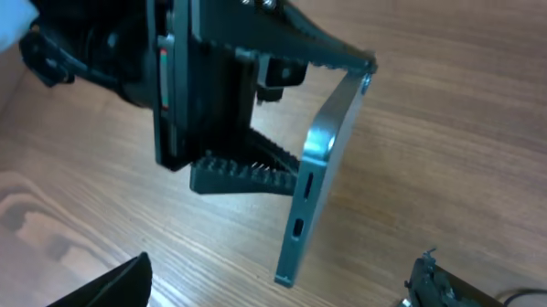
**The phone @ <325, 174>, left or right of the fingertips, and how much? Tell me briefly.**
Should be 1.3cm to the right.

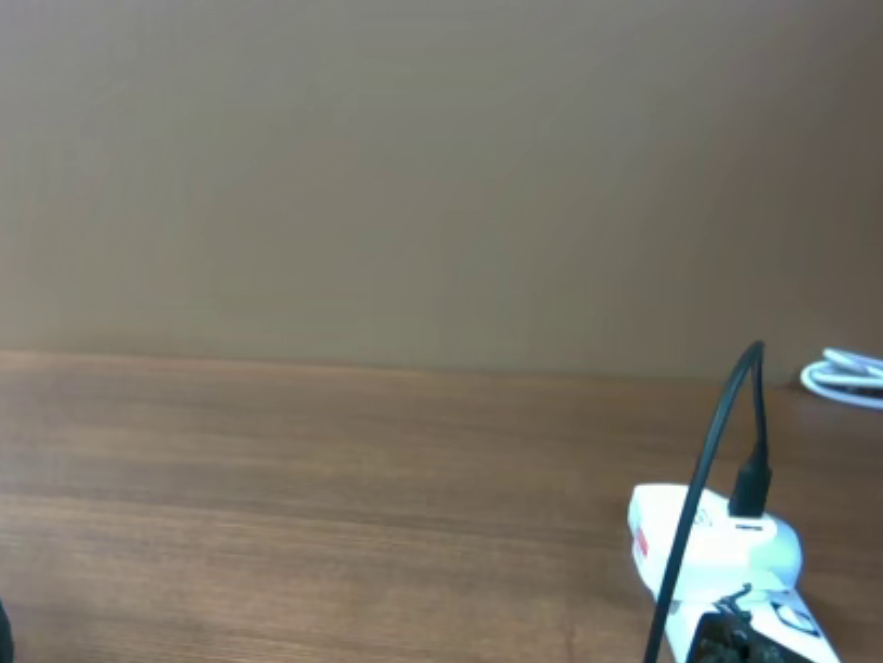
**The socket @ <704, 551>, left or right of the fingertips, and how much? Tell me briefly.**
Should be 16.3cm to the right.

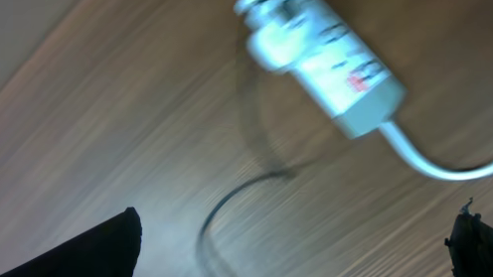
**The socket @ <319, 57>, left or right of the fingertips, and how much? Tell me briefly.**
Should be 2.3cm to the right.

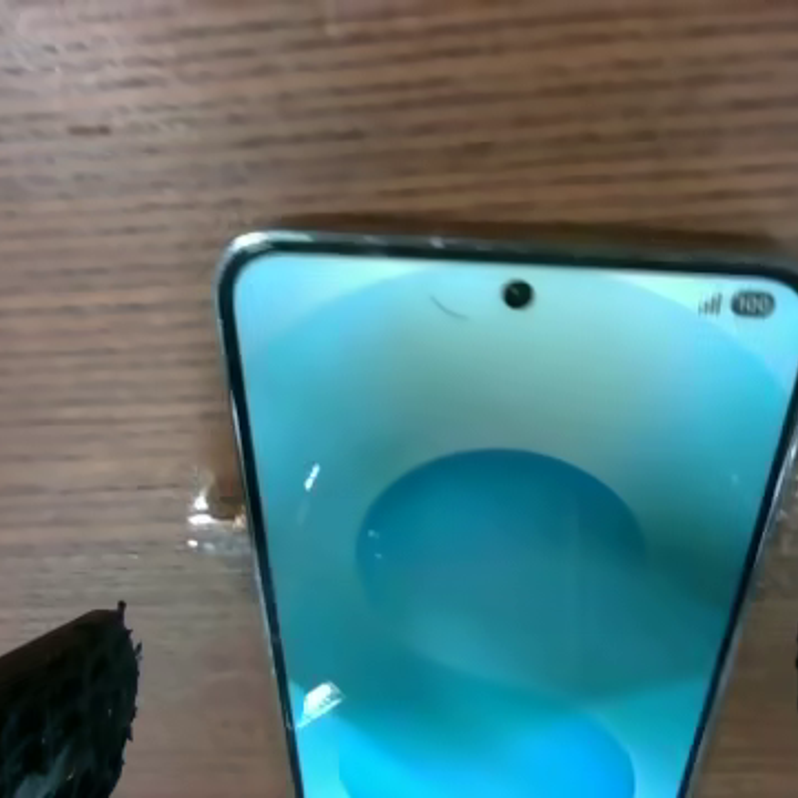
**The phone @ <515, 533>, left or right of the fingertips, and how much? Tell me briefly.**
Should be 0.5cm to the right.

